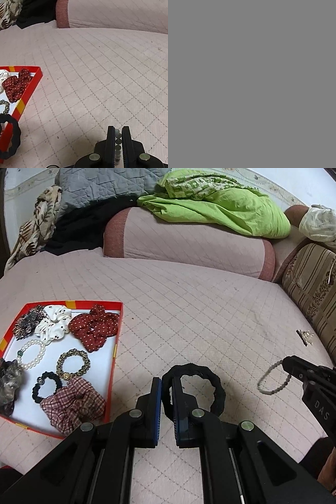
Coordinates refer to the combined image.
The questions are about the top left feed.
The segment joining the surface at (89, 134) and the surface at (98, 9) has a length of 21.1 inches.
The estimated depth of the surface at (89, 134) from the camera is 9.4 inches.
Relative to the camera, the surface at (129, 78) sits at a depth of 12.9 inches.
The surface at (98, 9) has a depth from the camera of 21.9 inches.
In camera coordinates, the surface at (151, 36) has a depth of 18.4 inches.
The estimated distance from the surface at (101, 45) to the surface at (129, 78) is 7.1 inches.
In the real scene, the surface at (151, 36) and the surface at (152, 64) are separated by 7.7 inches, point to point.
